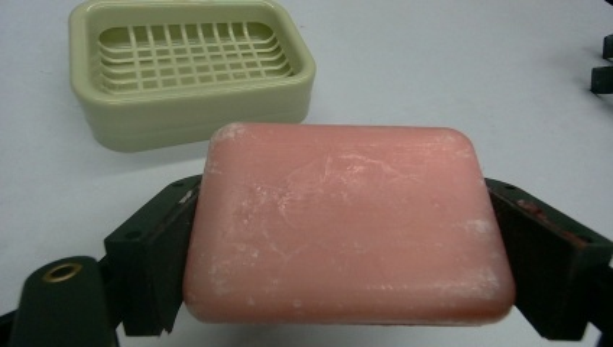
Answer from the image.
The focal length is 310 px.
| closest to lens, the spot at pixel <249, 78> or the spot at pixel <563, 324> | the spot at pixel <563, 324> |
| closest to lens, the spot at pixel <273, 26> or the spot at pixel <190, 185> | the spot at pixel <190, 185> |
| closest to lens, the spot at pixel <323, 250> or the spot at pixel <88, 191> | the spot at pixel <323, 250> |
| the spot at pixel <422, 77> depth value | 25 cm |
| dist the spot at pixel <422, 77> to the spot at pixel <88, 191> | 24 cm |
